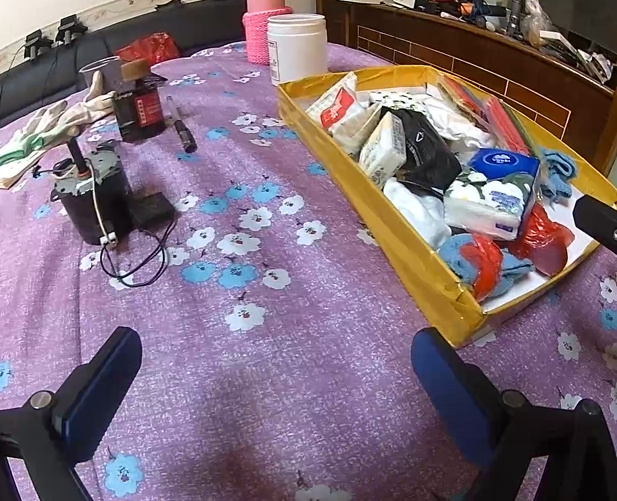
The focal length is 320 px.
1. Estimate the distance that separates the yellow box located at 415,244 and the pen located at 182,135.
That's roughly 26.9 cm.
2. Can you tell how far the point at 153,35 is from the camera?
Estimated at 101.1 cm.
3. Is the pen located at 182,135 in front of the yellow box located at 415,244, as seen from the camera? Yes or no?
No.
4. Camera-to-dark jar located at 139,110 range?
That's 29.3 cm.
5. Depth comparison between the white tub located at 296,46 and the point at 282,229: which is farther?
The white tub located at 296,46.
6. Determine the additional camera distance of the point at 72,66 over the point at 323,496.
That's about 84.0 cm.
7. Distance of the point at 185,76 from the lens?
About 49.5 cm.
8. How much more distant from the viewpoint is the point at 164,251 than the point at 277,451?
Something like 8.2 cm.
